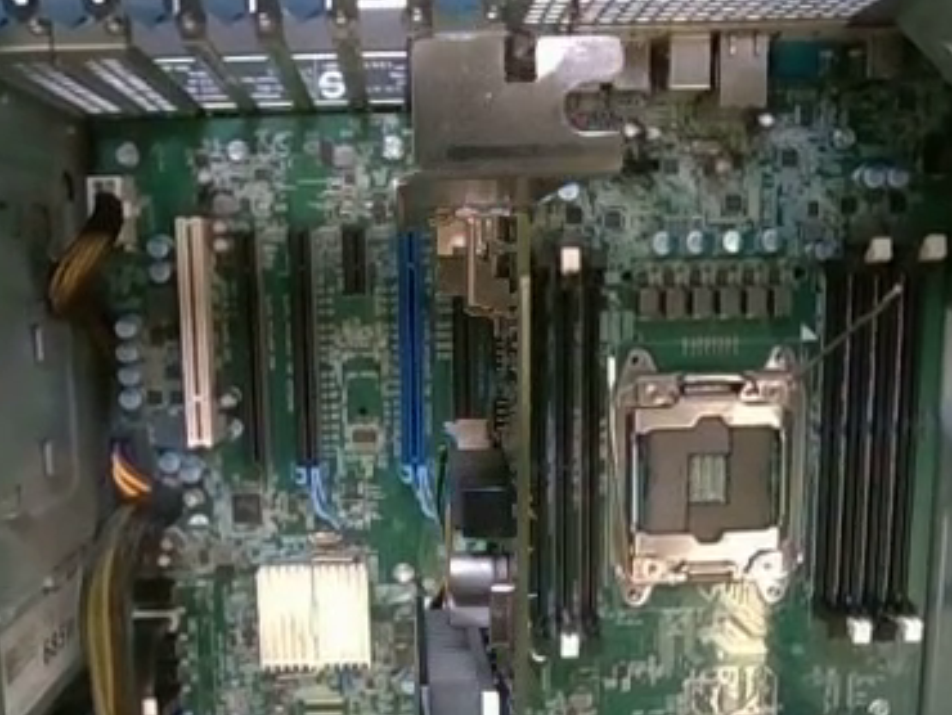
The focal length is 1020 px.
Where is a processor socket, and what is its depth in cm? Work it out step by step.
Pixel: (706, 443)
Opposite edges: (708, 374), (708, 582)
Size in the image = 582 - 374 = 208 px
True size ~ 8.3 cm
Depth = focal length * true size / size in the image = 1020 * 8.3 / 208 = 40.7 cm
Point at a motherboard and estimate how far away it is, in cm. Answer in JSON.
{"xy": [729, 333], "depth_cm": 39.1}
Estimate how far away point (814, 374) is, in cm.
39.4
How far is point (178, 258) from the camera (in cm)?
37.6
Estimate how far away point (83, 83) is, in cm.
31.0
